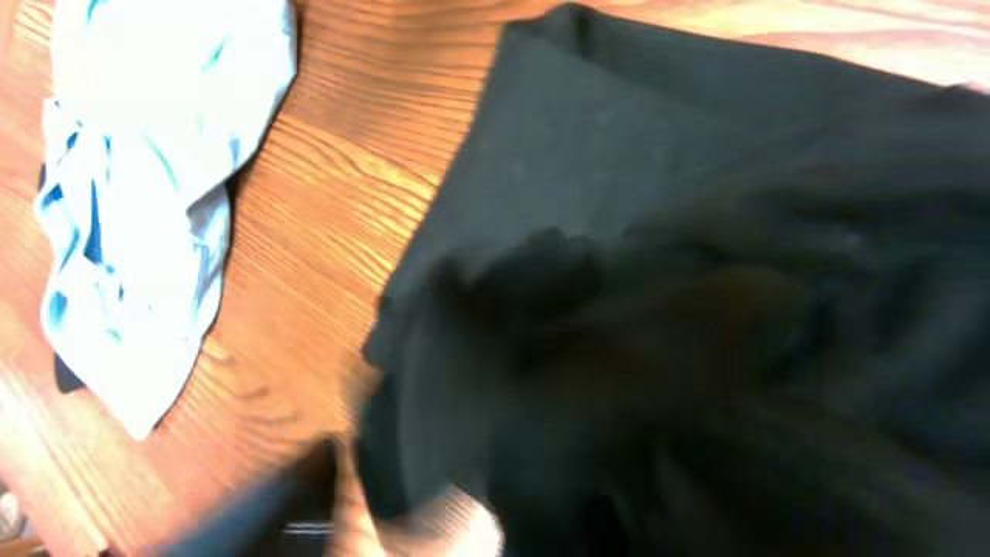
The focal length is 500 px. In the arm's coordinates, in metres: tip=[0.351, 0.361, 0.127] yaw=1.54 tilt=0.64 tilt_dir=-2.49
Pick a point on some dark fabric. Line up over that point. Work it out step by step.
Dark fabric: at (678, 347)
Where the gripper would land: (596, 390)
Error right in the image ≈ 0.025 m
Error up in the image ≈ 0.014 m
Image right, in the arm's axes = (cos(yaw), sin(yaw)) = (cos(1.54), sin(1.54)) = (0.031, 1.000)
Image up, in the arm's axes = (-sin(yaw), cos(yaw)) = (-1.000, 0.031)
Move = error right · image right + error up · image up = 0.025 · (0.031, 1.000) + 0.014 · (-1.000, 0.031) = (-0.013, 0.025) m
Target = tip + move = (0.351, 0.361) + (-0.013, 0.025) = (0.338, 0.386) m
Length of the move = √((-0.013)² + 0.025²) = 0.028 m
Lined up to begin with (within 0.02 m)? 0.028 ≥ 0.02, so no
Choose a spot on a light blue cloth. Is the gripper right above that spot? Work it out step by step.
Light blue cloth: at (174, 70)
Where the gripper would land: (596, 390)
Error right in the image ≈ -0.289 m
Error up in the image ≈ 0.183 m
Image right, in the arm's axes = (cos(yaw), sin(yaw)) = (cos(1.54), sin(1.54)) = (0.031, 1.000)
Image up, in the arm's axes = (-sin(yaw), cos(yaw)) = (-1.000, 0.031)
Move = error right · image right + error up · image up = -0.289 · (0.031, 1.000) + 0.183 · (-1.000, 0.031) = (-0.192, -0.283) m
Target = tip + move = (0.351, 0.361) + (-0.192, -0.283) = (0.159, 0.078) m
Length of the move = √((-0.192)² + (-0.283)²) = 0.342 m
Lined up (within 0.02 m)? 0.342 ≥ 0.02, so no
